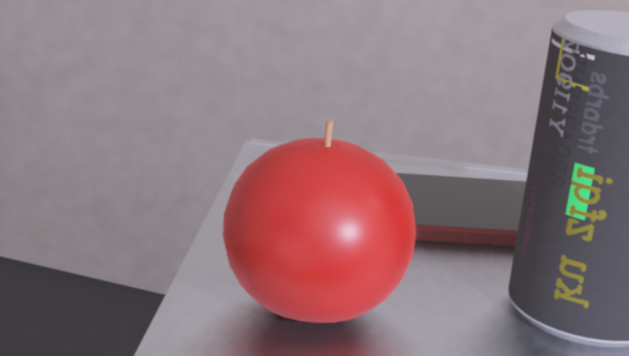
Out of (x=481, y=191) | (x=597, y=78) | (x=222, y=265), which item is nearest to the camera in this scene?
(x=597, y=78)

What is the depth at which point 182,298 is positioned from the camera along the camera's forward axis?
0.420 metres

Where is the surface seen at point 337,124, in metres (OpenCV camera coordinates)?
(0.062, -0.146, 2.885)

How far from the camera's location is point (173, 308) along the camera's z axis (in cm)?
41.2

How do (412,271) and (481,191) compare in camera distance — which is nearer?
(412,271)

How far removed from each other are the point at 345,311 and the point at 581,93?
0.118m

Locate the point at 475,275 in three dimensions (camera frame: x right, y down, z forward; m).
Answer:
(0.071, 0.043, 0.464)

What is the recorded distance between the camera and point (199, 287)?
43.1 cm

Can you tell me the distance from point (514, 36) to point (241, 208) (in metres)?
2.365

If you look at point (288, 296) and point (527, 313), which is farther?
point (527, 313)

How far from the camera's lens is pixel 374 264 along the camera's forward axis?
1.247ft

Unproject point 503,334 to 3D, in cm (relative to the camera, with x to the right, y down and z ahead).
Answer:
(7.5, 6.2, 41.5)

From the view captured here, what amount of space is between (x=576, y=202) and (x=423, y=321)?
0.077m

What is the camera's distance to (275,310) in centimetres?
39.6

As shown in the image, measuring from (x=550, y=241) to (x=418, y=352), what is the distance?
67 millimetres

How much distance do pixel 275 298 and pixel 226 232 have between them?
3.2 centimetres

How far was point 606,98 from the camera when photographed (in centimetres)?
37.8

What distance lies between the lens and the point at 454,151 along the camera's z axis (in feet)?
9.202

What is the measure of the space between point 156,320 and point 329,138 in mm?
96

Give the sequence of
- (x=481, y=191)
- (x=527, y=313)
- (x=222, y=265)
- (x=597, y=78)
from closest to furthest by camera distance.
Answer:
(x=597, y=78) < (x=527, y=313) < (x=222, y=265) < (x=481, y=191)

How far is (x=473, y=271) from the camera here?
46.8cm

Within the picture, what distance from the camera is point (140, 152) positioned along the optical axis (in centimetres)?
310.5

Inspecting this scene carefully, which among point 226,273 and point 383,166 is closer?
point 383,166
